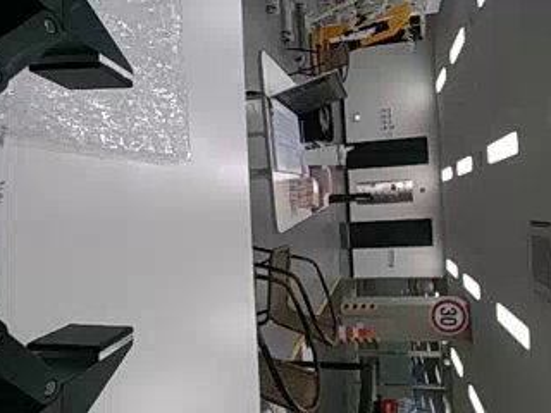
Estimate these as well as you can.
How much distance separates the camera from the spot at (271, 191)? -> 47.8 inches
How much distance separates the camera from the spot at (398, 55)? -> 325.1 inches
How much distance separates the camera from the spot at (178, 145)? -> 16.1 inches
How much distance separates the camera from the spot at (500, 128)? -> 188.7 inches
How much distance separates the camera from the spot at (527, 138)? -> 155.4 inches
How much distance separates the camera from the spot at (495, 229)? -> 204.6 inches
